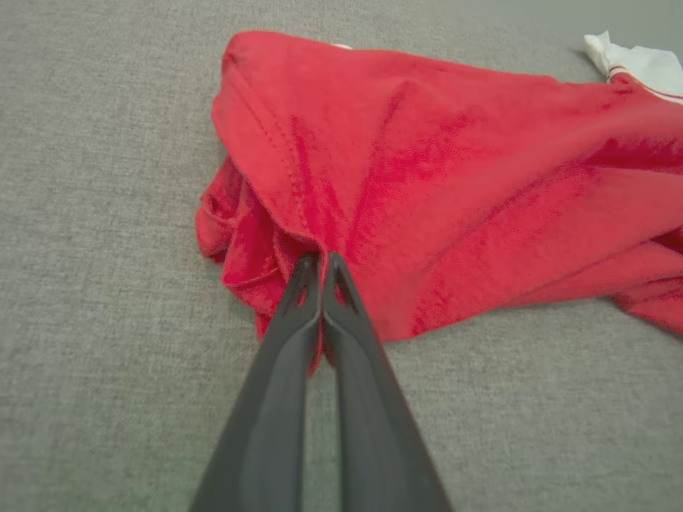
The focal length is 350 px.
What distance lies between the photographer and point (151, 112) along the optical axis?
0.448ft

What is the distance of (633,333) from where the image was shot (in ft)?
0.494

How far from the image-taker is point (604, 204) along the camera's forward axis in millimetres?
157

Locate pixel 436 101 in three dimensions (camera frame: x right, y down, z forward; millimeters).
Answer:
(43, -70, 157)

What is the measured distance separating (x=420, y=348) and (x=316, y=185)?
0.066 meters

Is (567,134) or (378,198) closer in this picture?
(378,198)

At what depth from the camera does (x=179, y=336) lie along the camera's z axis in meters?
0.104

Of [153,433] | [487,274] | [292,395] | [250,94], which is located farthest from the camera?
[487,274]

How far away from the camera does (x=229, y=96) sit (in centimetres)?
11.7

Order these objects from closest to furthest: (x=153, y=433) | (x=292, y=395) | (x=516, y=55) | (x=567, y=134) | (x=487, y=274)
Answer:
(x=292, y=395), (x=153, y=433), (x=487, y=274), (x=567, y=134), (x=516, y=55)

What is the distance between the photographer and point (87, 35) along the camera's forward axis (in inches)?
5.90

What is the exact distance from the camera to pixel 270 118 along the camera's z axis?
0.365 feet

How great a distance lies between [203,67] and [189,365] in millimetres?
136

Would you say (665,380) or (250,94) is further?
(665,380)

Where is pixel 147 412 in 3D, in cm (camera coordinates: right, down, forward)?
(-5.5, 4.5, 9.4)

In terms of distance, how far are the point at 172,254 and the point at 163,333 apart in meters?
0.026

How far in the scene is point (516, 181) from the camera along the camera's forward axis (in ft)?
0.479

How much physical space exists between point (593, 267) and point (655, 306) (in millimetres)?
37

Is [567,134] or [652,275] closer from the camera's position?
[652,275]

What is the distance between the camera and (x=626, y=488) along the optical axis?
0.125m

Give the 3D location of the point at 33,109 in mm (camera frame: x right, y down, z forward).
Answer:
(-123, -59, 123)

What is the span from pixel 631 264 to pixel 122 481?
0.638ft
